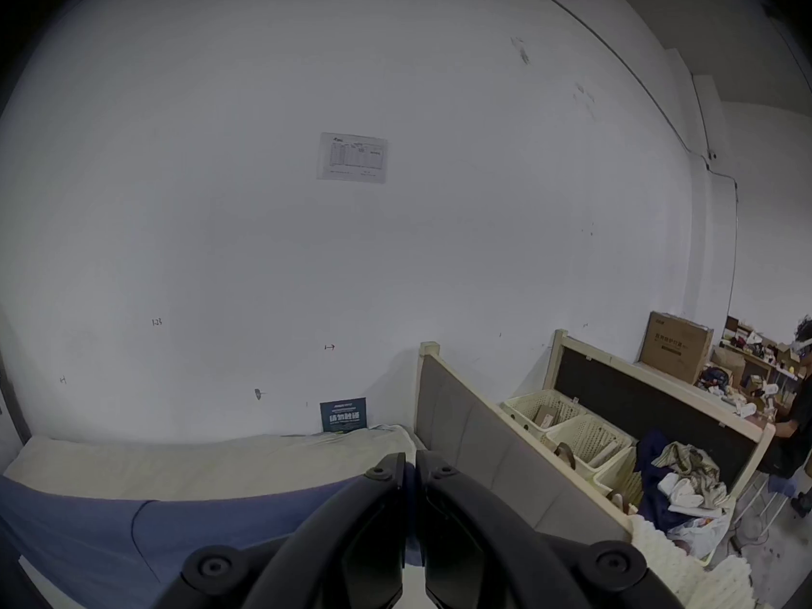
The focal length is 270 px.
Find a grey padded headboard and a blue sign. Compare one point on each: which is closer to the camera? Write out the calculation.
Grey padded headboard: at (456, 424), depth ~ 72.5 cm
Blue sign: at (340, 417), depth ~ 99.5 cm
Compare the depths: 72.5 < 99.5
Closer: grey padded headboard
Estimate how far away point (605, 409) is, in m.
1.11
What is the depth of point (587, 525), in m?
0.32
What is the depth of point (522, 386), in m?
1.36
